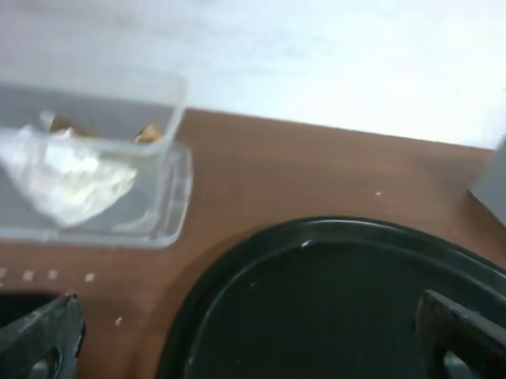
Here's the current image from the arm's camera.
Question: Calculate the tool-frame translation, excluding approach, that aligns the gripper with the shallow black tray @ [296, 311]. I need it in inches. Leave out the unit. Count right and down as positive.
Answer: (1.5, 5.5)

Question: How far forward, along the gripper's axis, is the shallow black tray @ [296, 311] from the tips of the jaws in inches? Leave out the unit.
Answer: 5.4

